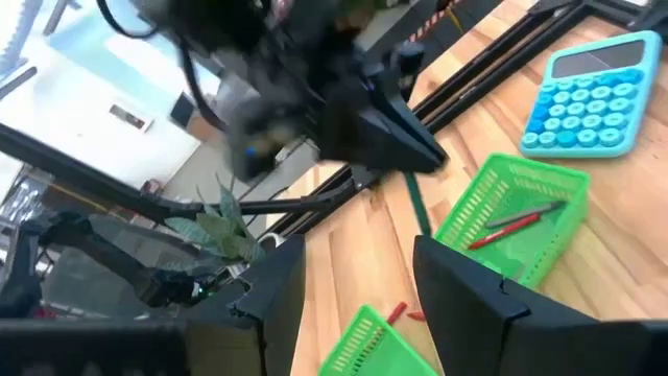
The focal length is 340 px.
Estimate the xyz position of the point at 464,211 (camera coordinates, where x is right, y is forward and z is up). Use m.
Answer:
(0.164, 0.408, -0.026)

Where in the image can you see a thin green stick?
(418,207)

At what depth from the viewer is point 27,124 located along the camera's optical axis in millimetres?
3869

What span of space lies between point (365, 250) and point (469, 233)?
18.7cm

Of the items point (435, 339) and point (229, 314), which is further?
point (435, 339)

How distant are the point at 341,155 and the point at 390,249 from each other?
12.87 inches

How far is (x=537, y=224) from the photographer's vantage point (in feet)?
1.241

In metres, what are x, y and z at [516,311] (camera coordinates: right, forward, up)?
(0.034, 0.061, -0.022)

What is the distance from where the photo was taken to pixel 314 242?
0.672 meters

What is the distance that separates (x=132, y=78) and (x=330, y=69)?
4.899 m

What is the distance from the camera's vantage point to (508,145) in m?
0.461

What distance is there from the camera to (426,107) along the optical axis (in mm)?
602

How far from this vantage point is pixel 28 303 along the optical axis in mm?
557

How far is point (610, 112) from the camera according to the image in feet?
1.193

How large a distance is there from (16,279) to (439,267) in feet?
2.449

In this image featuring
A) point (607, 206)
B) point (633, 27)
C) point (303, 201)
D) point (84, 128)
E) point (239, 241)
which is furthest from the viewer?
point (84, 128)

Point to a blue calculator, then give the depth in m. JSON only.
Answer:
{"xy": [589, 93], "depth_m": 0.386}

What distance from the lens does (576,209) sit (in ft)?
1.040

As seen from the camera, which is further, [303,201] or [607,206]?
[303,201]
